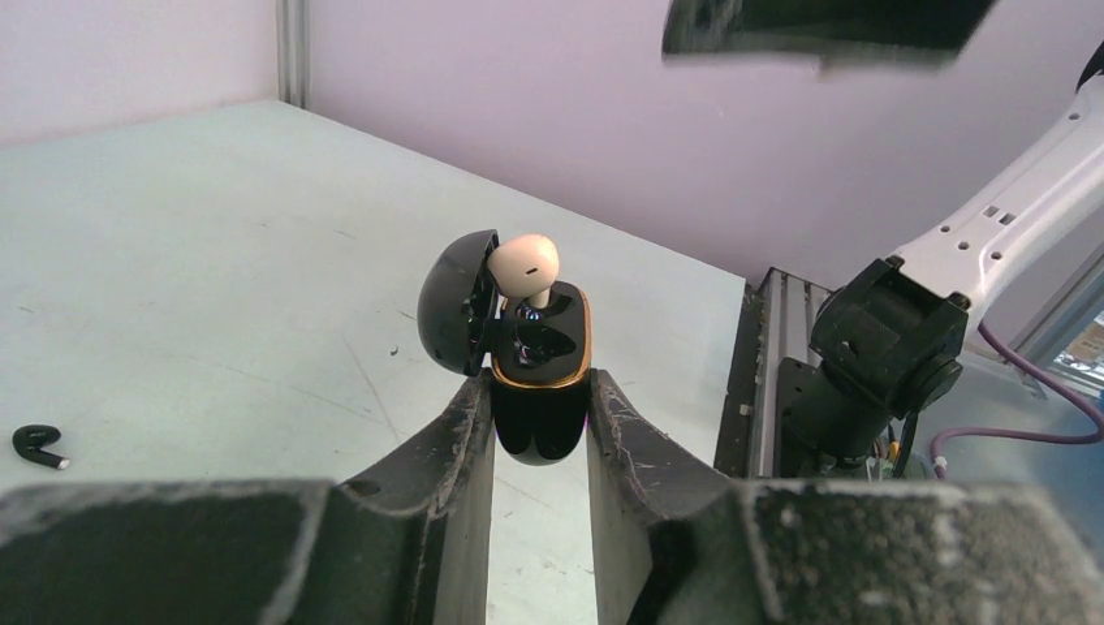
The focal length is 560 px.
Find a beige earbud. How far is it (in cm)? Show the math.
Location: (522, 263)
Endpoints: (489, 255), (556, 277)
Apparent size = √((556 − 489)² + (277 − 255)²) = 71 px
Physical size ≈ 1.7 cm
Distance = focal length × physical size / apparent size = 560 × 1.7 / 71 = 13.4 cm
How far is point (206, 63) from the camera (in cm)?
68.6
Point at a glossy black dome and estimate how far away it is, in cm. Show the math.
Location: (457, 300)
Endpoints: (420, 290), (497, 305)
Apparent size = √((497 − 420)² + (305 − 290)²) = 78 px
Physical size ≈ 1.8 cm
Distance = focal length × physical size / apparent size = 560 × 1.8 / 78 = 12.9 cm
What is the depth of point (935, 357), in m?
0.353
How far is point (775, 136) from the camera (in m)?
0.645
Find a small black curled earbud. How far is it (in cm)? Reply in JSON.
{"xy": [33, 436], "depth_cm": 29.2}
